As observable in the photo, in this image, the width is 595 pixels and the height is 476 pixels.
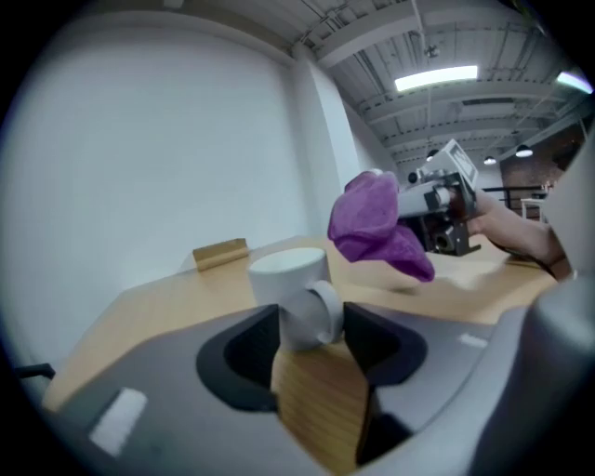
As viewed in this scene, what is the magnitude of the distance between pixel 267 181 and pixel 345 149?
76.6 centimetres

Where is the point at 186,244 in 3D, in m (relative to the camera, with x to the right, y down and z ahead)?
(-0.548, 0.043, 0.533)

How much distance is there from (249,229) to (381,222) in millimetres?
747

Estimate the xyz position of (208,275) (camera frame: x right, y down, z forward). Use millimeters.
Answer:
(-341, 141, 428)

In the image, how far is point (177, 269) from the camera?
0.49m

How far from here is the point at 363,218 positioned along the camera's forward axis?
13.5 centimetres

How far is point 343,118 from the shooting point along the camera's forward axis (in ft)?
3.78

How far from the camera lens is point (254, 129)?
76.0 cm

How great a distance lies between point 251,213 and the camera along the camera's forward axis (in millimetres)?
772

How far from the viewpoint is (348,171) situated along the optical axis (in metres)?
1.09

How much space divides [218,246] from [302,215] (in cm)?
65.8

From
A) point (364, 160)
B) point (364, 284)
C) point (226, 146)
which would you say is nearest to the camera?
point (364, 284)

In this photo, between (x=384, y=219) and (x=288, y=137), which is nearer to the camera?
(x=384, y=219)

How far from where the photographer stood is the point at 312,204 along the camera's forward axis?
3.735 feet

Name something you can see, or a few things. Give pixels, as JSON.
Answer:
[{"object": "mug", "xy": [284, 278]}]

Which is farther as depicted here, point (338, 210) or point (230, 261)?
point (230, 261)

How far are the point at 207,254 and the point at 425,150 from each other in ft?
18.38

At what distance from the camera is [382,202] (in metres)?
0.13
